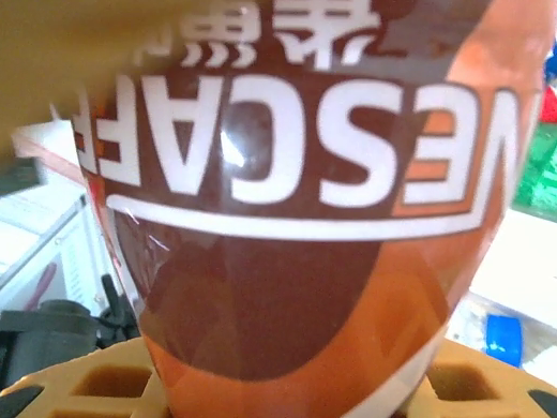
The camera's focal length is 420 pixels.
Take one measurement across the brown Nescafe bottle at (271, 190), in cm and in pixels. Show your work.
Actual size ≈ 5.3 cm
Edge pixels: (91, 190), (511, 190)
Size in the image = 511 - 91 = 420 px
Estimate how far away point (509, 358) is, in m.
0.235
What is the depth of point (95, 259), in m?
0.546
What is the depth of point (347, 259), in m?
0.046
